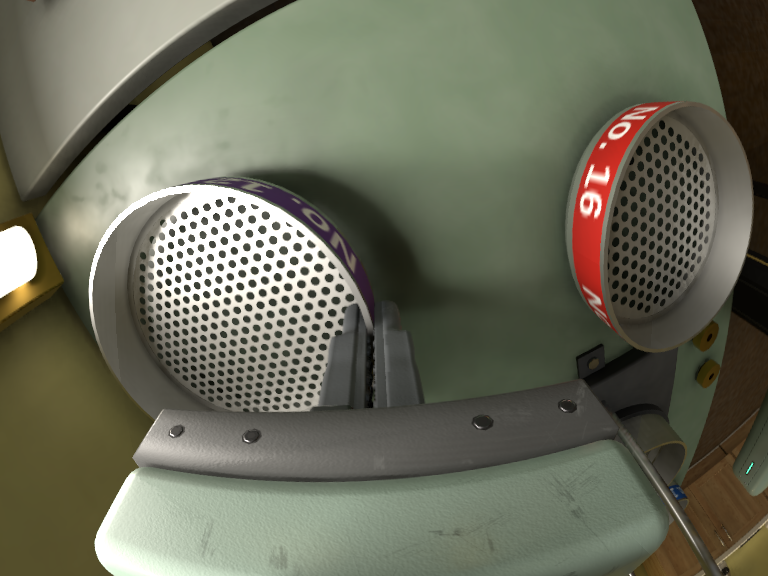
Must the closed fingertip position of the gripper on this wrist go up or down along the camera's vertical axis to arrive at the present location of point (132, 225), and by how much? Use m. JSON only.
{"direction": "up", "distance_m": 0.046}

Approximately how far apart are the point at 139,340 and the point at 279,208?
0.141 m

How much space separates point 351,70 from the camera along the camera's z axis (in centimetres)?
14.5

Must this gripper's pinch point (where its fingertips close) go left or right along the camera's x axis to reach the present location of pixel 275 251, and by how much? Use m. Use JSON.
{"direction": "left", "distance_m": 0.047}

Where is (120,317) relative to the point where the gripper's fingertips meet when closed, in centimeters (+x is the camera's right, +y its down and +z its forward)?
(-14.7, 0.2, -0.6)

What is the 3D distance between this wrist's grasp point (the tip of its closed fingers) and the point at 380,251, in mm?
40

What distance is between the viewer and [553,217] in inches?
7.00

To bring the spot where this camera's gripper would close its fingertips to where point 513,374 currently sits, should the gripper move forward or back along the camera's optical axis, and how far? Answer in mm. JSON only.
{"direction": "forward", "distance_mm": 56}

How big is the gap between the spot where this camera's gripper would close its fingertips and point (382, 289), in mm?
32

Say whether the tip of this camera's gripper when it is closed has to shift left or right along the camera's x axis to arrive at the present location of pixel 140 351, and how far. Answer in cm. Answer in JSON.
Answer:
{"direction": "left", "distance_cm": 14.5}

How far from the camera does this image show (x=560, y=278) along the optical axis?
0.193 meters

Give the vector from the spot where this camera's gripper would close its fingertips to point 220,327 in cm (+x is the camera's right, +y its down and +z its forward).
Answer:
(-8.5, 0.6, 1.0)

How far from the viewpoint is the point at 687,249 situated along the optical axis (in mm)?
188

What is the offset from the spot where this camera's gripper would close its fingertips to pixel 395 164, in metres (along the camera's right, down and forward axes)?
(0.011, -0.078, 0.002)

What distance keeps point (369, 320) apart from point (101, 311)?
5.68 inches

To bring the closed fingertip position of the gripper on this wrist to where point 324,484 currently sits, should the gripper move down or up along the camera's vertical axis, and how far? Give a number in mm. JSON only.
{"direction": "down", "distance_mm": 21}

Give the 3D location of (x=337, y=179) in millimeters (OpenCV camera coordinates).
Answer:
(-24, -55, 167)

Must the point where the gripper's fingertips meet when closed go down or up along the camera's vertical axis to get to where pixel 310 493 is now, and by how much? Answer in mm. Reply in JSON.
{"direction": "down", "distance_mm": 21}

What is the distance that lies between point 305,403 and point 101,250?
14.6 centimetres

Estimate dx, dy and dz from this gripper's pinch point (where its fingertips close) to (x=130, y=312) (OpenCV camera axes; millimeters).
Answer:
(-148, -1, 4)
